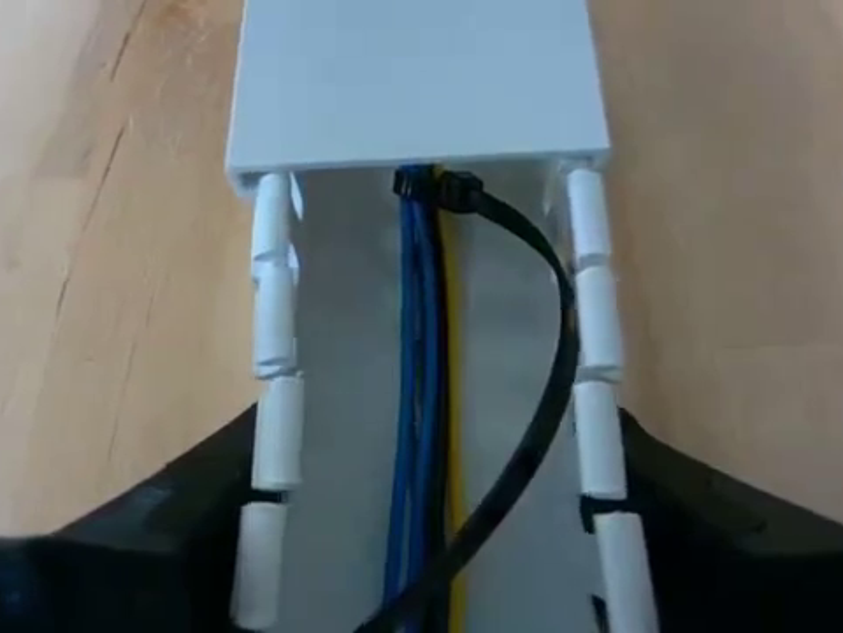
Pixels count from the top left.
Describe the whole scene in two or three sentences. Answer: A white plastic channel with slotted sides lies on a light wooden surface, with a flat cover over its far end. Blue, black and yellow wires run along the inside, bound by a black cable tie whose long tail curves back toward the camera. Dark, blurry shapes, likely gripper fingers, sit on either side at the bottom of the view.
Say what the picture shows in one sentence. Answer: The picture shows a partly covered white cable duct on a wooden surface, holding a bundle of colored wires fastened with a black cable tie.
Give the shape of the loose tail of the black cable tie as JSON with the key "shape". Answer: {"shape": "curved strip"}
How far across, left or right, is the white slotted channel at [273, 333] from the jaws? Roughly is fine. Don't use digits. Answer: Left twenty-four millimetres.
